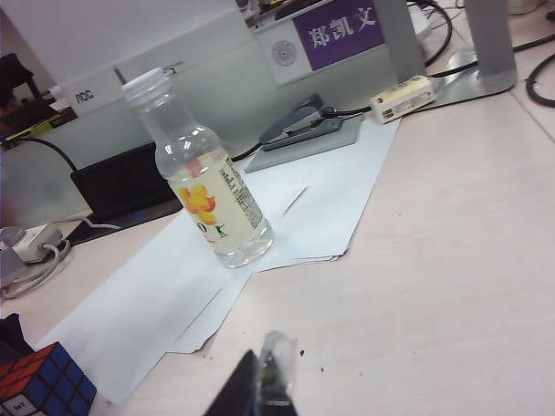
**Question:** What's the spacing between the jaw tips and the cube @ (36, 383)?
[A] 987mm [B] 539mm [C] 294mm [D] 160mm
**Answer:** C

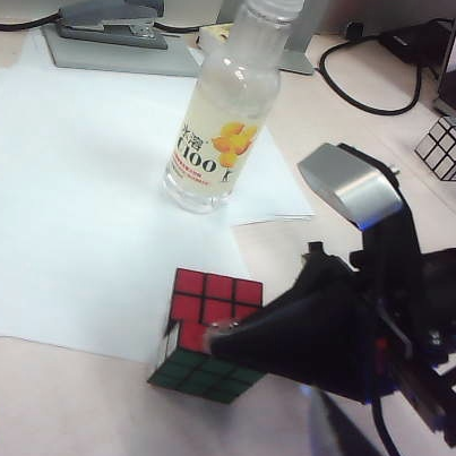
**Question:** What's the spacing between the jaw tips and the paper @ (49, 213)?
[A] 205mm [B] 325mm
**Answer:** B

